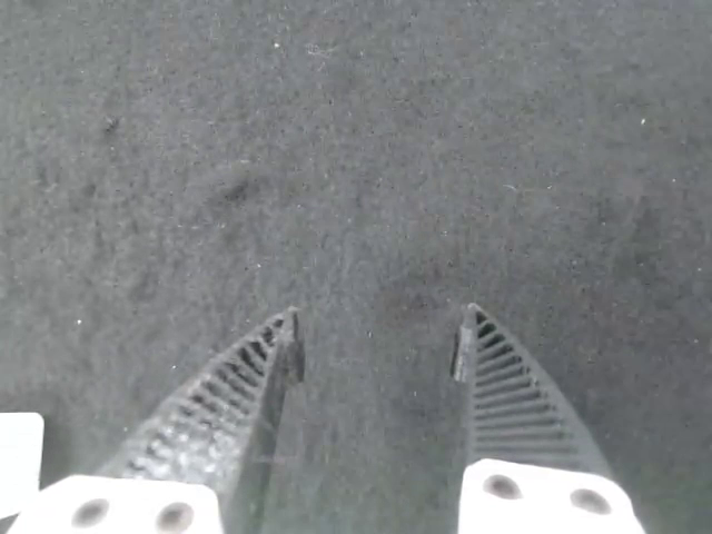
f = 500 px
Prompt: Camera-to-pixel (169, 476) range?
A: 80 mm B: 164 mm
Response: A

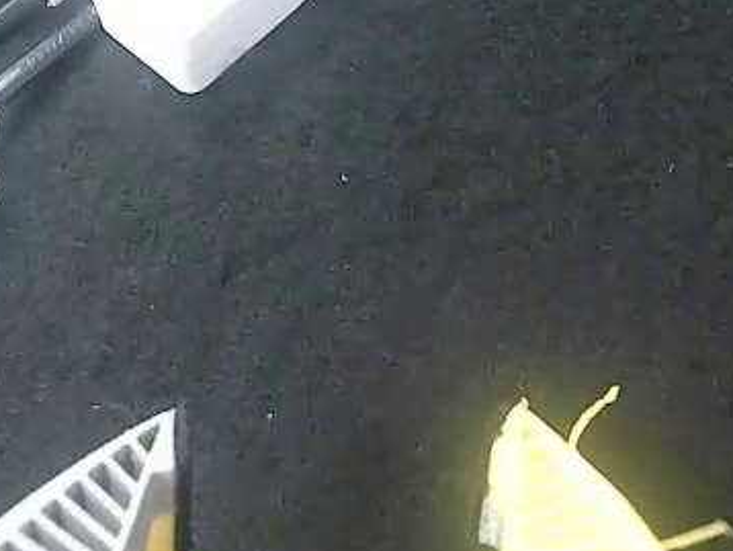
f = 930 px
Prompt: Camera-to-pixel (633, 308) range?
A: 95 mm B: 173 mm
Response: B

